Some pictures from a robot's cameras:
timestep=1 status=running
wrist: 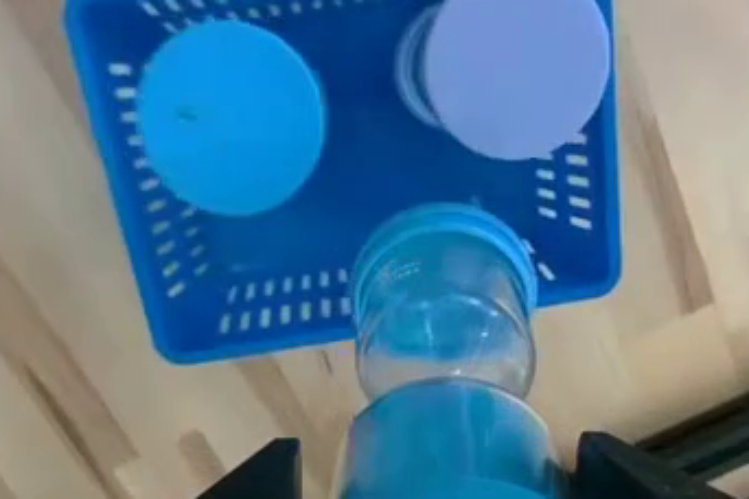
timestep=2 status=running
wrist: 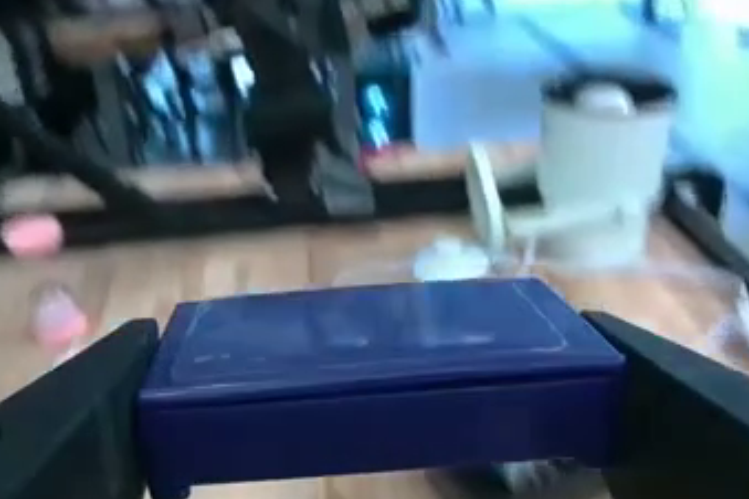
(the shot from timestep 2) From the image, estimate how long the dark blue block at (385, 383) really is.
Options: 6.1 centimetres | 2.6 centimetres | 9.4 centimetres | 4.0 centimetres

6.1 centimetres

